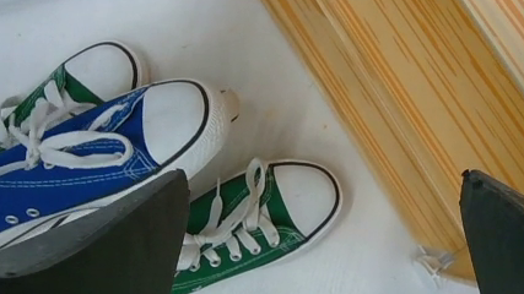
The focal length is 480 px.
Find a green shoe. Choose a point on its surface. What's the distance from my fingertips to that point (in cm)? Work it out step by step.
Where the fingertips would meet: pixel (322, 177), depth ≈ 14.9 cm
Green shoe: pixel (273, 210), depth ≈ 42.5 cm
Ahead = object depth − fingertip depth = 42.5 − 14.9 = 27.6 cm
Right of the fingertips ≈ -4.8 cm
Down from the fingertips ≈ 6.0 cm
Distance = √(ahead² + right² + down²) = √(27.6² + (-4.8)² + 6.0²) = 28.6 cm
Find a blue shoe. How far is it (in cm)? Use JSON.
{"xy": [68, 169], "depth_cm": 32.3}
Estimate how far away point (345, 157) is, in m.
0.485
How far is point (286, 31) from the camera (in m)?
0.492
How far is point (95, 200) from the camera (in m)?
0.335
